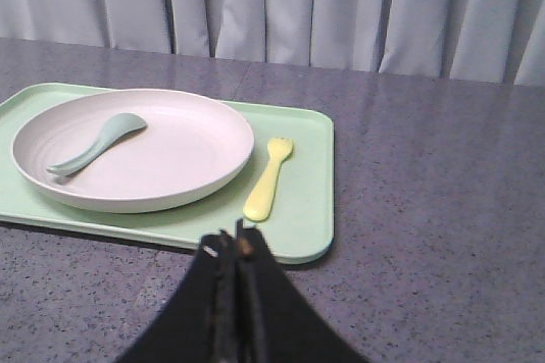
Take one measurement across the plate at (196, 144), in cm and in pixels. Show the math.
Actual size ≈ 21.5 cm
Edge pixels: (11, 150), (251, 150)
Size in pixels = 251 - 11 = 240 px
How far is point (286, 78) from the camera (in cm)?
73.3
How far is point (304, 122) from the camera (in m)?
0.585
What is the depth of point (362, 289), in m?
0.353
